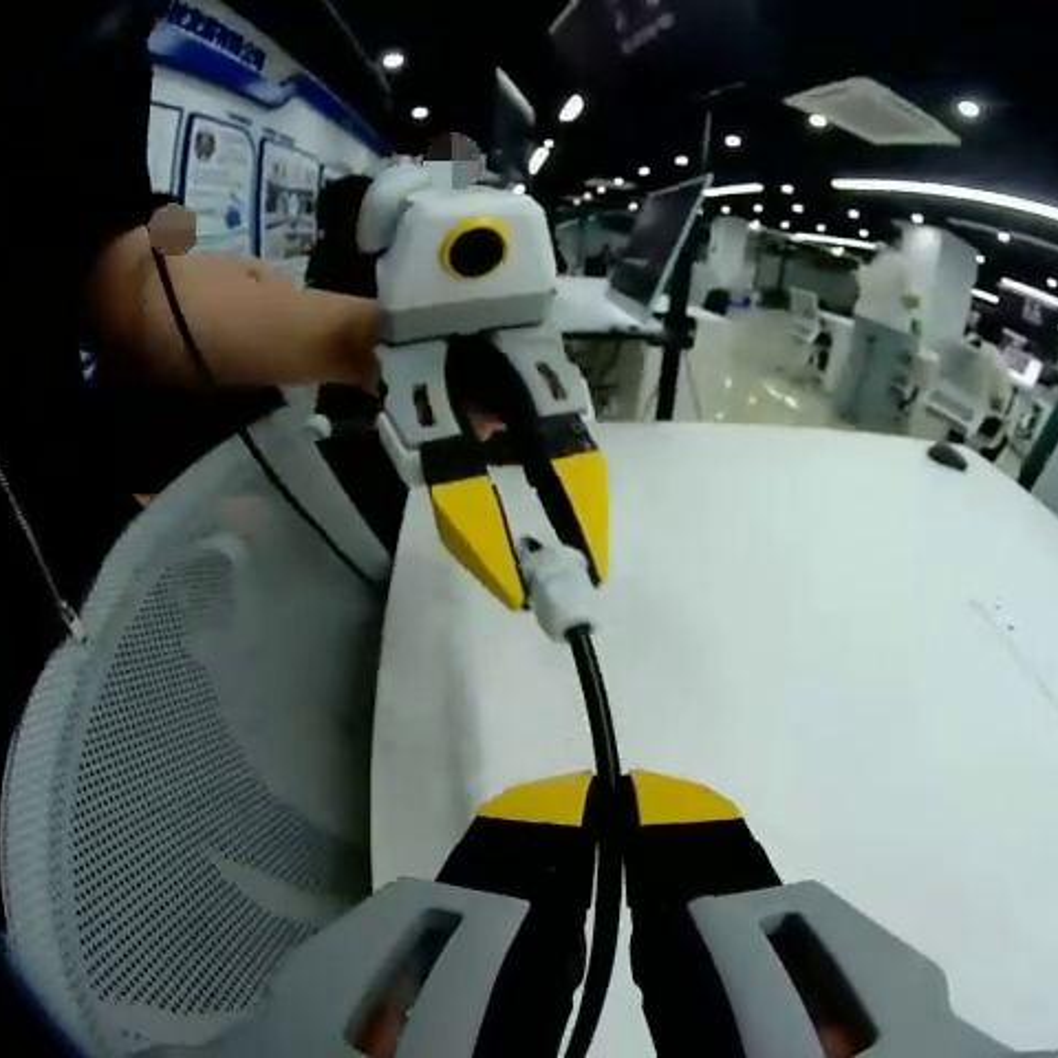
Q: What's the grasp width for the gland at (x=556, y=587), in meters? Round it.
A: roughly 0.02m
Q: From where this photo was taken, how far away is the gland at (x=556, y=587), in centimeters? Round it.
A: The gland at (x=556, y=587) sits about 14cm away.
